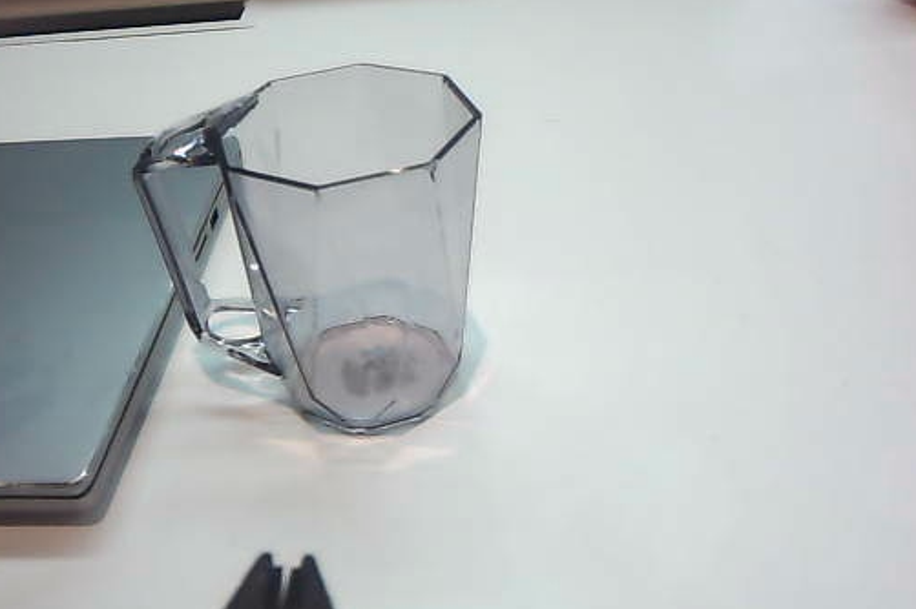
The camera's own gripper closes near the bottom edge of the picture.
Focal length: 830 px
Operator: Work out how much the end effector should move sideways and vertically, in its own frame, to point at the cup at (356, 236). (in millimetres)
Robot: right: 3 mm / down: 30 mm
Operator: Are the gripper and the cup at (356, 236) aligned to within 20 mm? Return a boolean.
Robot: false
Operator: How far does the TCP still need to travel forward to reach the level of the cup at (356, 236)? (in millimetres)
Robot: approx. 137 mm
